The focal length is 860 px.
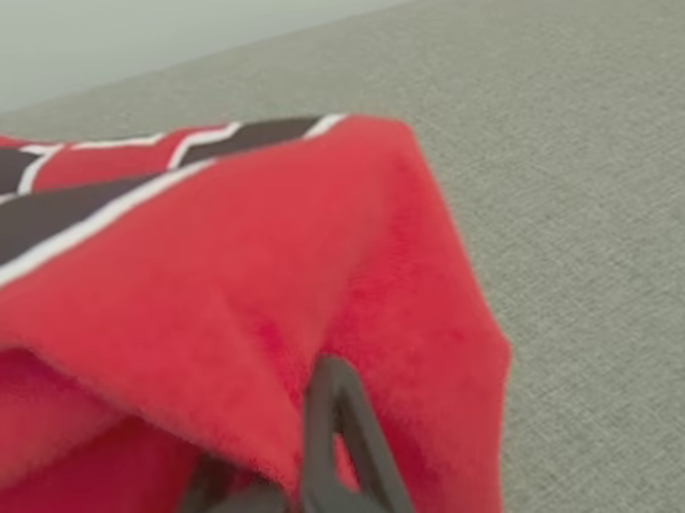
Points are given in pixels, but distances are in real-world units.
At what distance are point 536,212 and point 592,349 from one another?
8.0 centimetres

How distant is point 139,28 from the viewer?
0.689 metres

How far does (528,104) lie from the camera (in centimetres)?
43.4

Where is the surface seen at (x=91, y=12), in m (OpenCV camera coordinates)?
(-0.187, -0.178, 0.662)

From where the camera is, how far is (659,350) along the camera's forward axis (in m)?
0.297

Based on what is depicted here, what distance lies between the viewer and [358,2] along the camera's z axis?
0.776 m

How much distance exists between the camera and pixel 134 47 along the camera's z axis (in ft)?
2.271

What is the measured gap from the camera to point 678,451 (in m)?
0.262

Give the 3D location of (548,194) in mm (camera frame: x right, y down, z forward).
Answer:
(83, -24, 371)

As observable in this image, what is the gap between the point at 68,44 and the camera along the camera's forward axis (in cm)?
66.2

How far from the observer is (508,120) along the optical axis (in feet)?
1.383

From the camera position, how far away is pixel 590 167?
1.280 feet

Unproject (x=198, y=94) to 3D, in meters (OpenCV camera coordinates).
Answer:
(-0.070, -0.078, 0.433)
